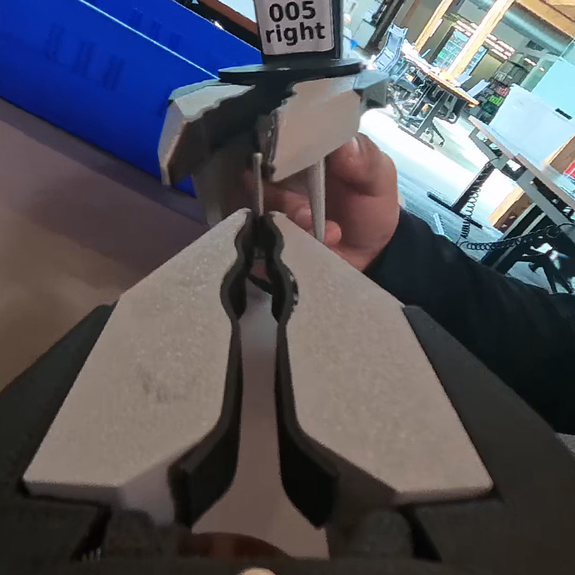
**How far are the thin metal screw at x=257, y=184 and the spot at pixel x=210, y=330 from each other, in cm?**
6.3

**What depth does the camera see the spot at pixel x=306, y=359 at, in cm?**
8.5

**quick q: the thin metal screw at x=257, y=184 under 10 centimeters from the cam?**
No.

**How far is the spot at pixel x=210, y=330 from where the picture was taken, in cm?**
9.1

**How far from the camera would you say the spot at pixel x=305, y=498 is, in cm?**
7.8

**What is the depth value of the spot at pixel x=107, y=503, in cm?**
6.4

